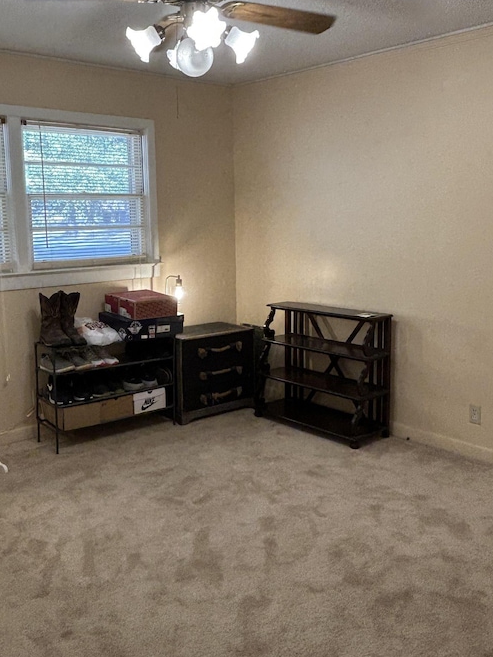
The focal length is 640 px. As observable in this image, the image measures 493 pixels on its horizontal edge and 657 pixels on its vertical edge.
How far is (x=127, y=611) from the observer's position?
2.44 meters

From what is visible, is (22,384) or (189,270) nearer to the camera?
(22,384)

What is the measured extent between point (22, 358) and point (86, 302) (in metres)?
0.59

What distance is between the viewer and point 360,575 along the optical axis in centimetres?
268

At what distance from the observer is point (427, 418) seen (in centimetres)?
418

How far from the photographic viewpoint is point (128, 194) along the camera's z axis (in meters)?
4.60

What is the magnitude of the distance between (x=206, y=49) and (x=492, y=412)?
105 inches

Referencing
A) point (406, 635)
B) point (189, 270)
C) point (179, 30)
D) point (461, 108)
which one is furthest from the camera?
point (189, 270)

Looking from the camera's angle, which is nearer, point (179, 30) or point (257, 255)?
point (179, 30)

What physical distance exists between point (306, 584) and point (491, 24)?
3.05 m

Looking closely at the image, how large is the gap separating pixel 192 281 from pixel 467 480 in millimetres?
2493

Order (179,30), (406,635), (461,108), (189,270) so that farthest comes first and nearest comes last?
(189,270) > (461,108) > (179,30) > (406,635)

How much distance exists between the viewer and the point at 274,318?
16.7 feet

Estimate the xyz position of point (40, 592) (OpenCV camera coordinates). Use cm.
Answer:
(-82, 105, 255)

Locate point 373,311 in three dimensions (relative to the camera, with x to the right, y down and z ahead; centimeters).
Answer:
(86, -12, 437)

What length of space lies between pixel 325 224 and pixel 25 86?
2.23m

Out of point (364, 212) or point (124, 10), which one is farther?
point (364, 212)

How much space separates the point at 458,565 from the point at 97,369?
8.22 feet

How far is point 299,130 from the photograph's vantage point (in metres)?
4.66

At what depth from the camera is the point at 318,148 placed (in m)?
4.56

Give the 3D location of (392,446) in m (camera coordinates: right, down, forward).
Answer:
(0.93, 0.75, 4.15)

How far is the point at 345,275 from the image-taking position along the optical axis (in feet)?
14.9

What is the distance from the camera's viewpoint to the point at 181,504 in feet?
10.9
